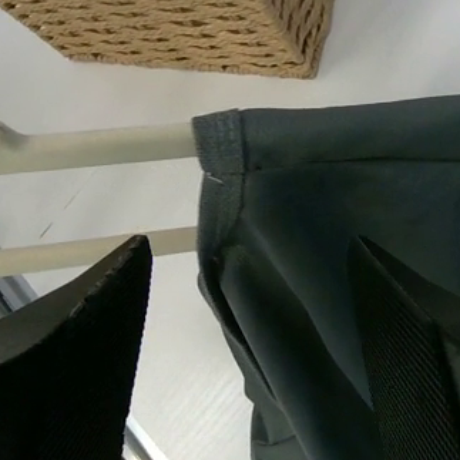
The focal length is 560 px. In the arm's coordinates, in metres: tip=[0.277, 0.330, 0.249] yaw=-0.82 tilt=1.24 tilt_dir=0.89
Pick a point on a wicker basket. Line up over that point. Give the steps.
Wicker basket: at (255, 17)
Going straight down, the gripper lands at: (264, 258)
Gap right in the picture ≈ -0.054 m
Gap up in the picture ≈ 0.182 m
Picture right, in the arm's axes = (cos(yaw), sin(yaw)) = (cos(-0.82), sin(-0.82)) = (0.682, -0.731)
Picture up, in the arm's axes = (-sin(yaw), cos(yaw)) = (0.731, 0.682)
Move = gap right · picture right + gap up · picture up = -0.054 · (0.682, -0.731) + 0.182 · (0.731, 0.682) = (0.096, 0.164) m
Goal = tip + move = (0.277, 0.330) + (0.096, 0.164) = (0.373, 0.494) m
Length of the move = √(0.096² + 0.164²) = 0.190 m
Lined up already (within 0.02 m)? 0.190 ≥ 0.02, so no
